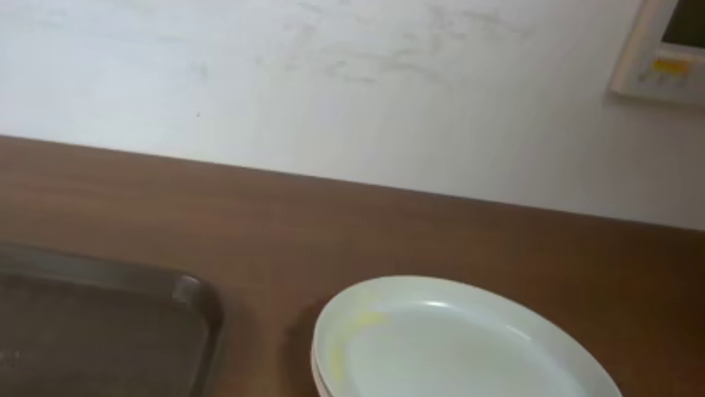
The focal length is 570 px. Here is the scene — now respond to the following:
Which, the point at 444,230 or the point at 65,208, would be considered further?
the point at 444,230

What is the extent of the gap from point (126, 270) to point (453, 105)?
38.5 cm

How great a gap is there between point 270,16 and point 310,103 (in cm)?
9.7

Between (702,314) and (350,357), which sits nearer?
(350,357)

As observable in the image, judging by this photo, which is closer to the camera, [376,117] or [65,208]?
[65,208]

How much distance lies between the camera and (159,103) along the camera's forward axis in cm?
58.6

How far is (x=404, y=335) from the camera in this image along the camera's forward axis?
1.269 ft

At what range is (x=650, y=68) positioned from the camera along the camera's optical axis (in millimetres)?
624

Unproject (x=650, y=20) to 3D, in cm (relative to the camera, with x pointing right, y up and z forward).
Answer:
(29.2, 17.5, 60.1)

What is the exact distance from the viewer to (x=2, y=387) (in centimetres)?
28.3

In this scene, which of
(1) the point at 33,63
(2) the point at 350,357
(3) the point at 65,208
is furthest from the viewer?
(1) the point at 33,63

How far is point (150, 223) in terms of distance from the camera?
47.4cm

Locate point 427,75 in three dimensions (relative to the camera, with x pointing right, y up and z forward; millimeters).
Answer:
(75, 126, 604)

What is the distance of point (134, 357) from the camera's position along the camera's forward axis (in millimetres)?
325

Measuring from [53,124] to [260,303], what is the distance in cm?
35.0

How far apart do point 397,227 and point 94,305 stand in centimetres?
29.9

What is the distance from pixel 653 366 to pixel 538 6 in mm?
350

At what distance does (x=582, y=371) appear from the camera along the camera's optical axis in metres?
0.363

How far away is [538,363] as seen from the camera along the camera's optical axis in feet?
1.257

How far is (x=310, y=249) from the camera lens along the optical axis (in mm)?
488

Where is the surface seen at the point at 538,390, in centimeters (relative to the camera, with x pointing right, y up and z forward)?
(11.7, -12.2, 36.4)

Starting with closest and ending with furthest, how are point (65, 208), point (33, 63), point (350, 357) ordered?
point (350, 357), point (65, 208), point (33, 63)

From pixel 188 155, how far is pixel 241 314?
0.919 feet
